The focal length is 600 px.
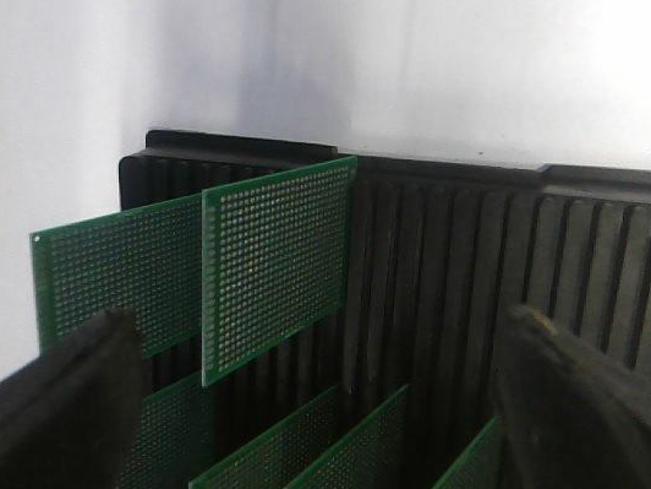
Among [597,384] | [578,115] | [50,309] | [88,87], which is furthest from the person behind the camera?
[88,87]

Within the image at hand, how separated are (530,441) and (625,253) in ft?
0.410

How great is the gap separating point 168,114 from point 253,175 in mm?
70

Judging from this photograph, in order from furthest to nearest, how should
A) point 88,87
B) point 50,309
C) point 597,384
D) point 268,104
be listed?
1. point 88,87
2. point 268,104
3. point 50,309
4. point 597,384

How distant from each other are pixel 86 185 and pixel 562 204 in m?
0.219

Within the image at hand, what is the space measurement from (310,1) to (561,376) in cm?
20.6

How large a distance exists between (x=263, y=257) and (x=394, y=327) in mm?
70

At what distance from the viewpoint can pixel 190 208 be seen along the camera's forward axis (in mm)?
231

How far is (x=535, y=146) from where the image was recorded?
23.7cm

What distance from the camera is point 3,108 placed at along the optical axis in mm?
302

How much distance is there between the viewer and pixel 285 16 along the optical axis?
0.837 feet

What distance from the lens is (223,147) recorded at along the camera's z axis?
0.270 metres

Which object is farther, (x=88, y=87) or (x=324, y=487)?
(x=88, y=87)

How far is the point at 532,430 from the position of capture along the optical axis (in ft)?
0.330

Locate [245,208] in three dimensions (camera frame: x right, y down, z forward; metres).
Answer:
(-0.024, -0.011, 0.177)

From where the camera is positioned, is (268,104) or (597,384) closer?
(597,384)

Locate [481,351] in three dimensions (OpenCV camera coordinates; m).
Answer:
(0.057, 0.039, 0.226)

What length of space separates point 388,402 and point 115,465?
141 mm

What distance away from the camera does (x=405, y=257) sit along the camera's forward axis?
0.226m

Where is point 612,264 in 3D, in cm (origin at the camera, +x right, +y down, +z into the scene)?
(9.6, 0.6, 20.6)

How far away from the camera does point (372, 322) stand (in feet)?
0.772

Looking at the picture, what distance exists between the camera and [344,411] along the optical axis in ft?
0.813

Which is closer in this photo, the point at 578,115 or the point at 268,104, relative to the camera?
the point at 578,115
